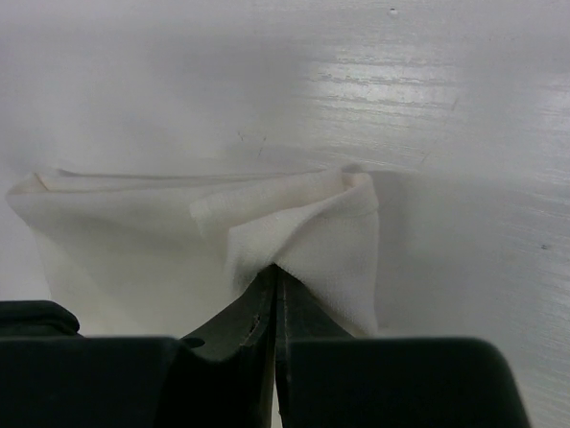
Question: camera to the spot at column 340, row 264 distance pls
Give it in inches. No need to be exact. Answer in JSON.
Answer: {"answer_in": 5}

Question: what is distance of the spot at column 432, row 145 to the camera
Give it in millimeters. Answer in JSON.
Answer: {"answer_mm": 119}

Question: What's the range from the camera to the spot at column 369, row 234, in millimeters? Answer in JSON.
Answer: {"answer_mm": 133}

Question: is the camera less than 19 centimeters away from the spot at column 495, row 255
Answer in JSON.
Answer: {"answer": true}

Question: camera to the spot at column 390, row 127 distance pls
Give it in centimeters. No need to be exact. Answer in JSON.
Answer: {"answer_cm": 12}

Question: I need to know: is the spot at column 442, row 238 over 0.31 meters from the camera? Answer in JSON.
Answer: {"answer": false}

